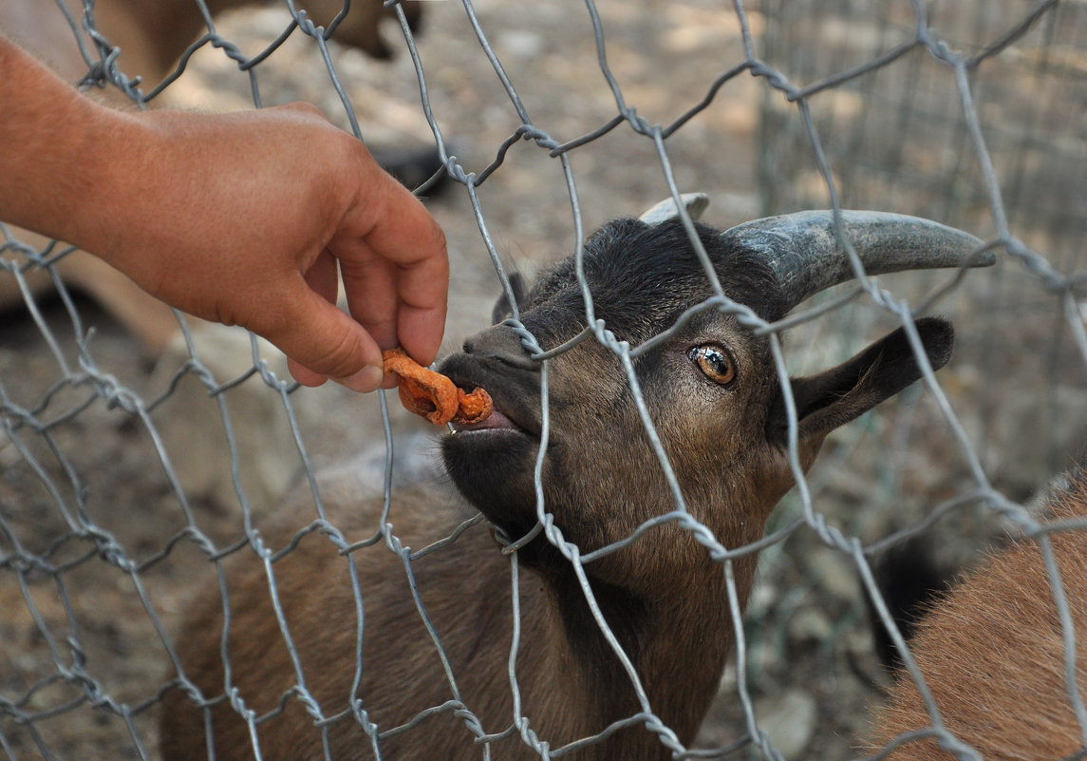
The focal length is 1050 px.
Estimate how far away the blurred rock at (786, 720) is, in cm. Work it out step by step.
Edges: (791, 688), (790, 760)
Real span ≈ 27.7 cm
Span in the image = √((791 - 790)² + (760 - 688)²) = 72 px
Depth = focal length · real span / span in the image = 1050 · 27.7 / 72 = 404.0 cm
